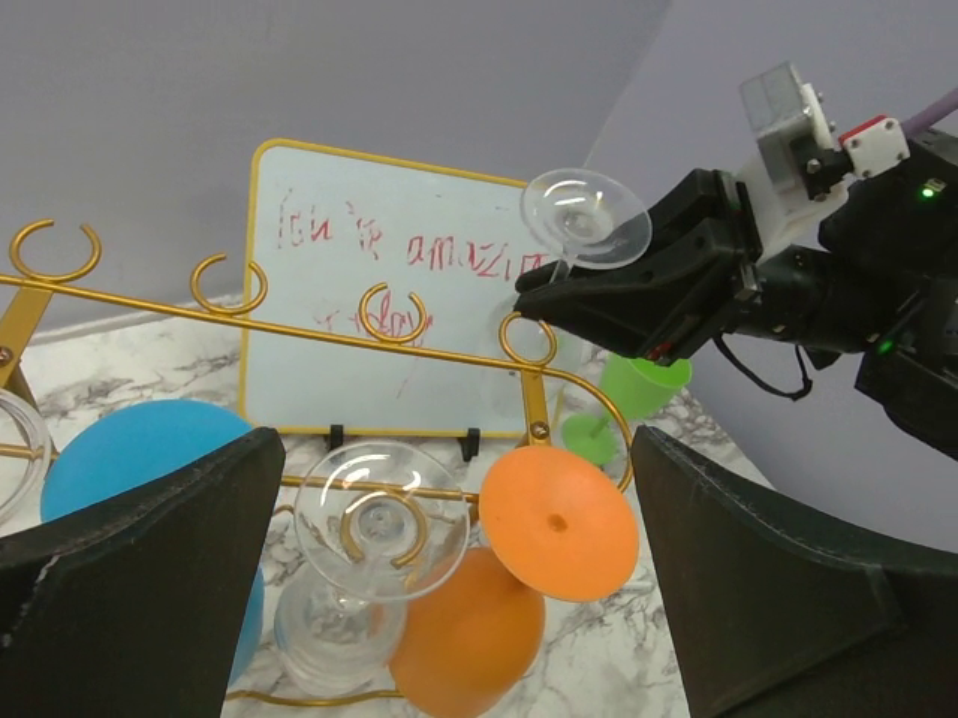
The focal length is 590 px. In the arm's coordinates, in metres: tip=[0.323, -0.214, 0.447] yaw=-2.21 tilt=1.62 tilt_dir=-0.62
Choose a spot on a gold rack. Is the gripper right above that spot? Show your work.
Gold rack: pixel (38, 287)
Spot straight below the gripper: (383, 586)
Error right in the image: about -0.163 m
Error up in the image: about 0.107 m
Image right, in the arm's axes = (cos(yaw), sin(yaw)) = (cos(-2.21), sin(-2.21)) = (-0.597, -0.803)
Image up, in the arm's axes = (-sin(yaw), cos(yaw)) = (0.803, -0.597)
Move = error right * image right + error up * image up = -0.163 * (-0.597, -0.803) + 0.107 * (0.803, -0.597) = (0.183, 0.067) m
Target = tip + move = (0.323, -0.214) + (0.183, 0.067) = (0.506, -0.147) m
Distance to move = sqrt(0.183^2 + 0.067^2) = 0.195 m
Lined up (within 0.02 m)? 0.195 >= 0.02, so no
